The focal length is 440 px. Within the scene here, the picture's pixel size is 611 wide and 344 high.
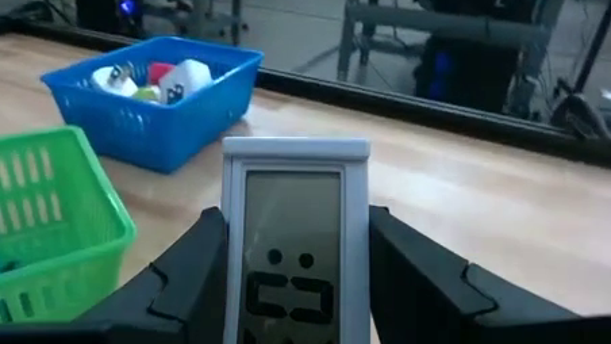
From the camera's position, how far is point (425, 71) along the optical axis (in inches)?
100.62

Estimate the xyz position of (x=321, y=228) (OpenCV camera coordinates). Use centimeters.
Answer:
(0.3, 1.3, 10.2)

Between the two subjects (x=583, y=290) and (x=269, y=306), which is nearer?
(x=269, y=306)

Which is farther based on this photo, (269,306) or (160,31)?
(160,31)

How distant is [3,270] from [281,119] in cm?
25.6

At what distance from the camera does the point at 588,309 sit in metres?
0.244

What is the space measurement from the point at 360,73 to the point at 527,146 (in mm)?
2734

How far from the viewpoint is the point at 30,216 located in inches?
8.99

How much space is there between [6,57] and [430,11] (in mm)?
2430

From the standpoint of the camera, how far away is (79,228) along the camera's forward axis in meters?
0.236

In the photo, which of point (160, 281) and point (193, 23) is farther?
point (193, 23)

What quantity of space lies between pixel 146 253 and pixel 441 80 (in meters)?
2.486

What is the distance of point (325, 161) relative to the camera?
0.106 m

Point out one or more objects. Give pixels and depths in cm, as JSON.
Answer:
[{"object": "small white digital display", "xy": [292, 272], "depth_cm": 10.0}]

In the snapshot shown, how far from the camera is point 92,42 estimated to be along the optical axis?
1.790 feet

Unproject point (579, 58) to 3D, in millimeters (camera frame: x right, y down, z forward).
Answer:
(1711, -713, 2902)

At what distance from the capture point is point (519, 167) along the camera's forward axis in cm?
38.0

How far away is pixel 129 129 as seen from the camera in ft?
0.947
